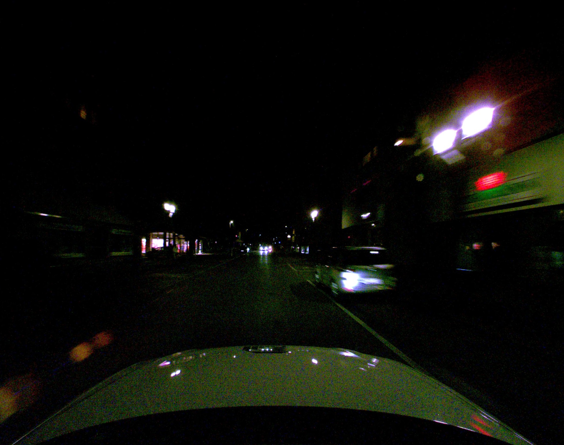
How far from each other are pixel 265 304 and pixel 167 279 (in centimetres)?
692

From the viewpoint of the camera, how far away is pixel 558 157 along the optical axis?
7.48 m

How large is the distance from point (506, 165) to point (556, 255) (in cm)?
298

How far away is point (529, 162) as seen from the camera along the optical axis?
820cm

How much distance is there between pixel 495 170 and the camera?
9.29 m

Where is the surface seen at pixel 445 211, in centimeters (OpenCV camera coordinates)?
(658, -39, 1153)

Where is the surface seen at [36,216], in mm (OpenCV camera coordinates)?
(-13579, -301, 13779)

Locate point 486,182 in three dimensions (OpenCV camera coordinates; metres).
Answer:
(6.58, -1.23, 9.38)

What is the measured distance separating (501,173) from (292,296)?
7.36m

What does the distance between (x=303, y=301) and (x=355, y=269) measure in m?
1.65

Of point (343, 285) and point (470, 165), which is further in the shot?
point (470, 165)

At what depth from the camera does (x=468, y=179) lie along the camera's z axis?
10391 millimetres

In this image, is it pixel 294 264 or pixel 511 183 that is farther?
pixel 294 264

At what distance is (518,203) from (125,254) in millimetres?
24803

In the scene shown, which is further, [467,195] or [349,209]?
[349,209]

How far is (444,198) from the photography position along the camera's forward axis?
11.6 metres

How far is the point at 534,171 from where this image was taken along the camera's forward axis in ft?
26.2

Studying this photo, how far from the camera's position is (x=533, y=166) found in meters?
8.09

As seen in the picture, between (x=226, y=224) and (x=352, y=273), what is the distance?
6160 centimetres

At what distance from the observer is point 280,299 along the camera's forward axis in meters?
7.42

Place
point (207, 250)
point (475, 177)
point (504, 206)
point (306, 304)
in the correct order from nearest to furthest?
point (306, 304)
point (504, 206)
point (475, 177)
point (207, 250)

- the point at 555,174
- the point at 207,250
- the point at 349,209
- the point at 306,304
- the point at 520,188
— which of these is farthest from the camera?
the point at 207,250

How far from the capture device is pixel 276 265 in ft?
70.3
